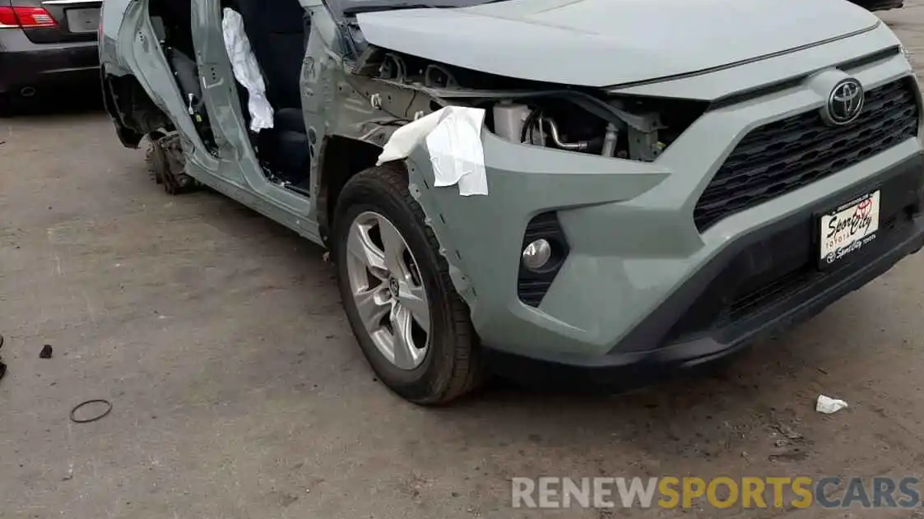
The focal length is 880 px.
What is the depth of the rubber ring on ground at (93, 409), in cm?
311.9
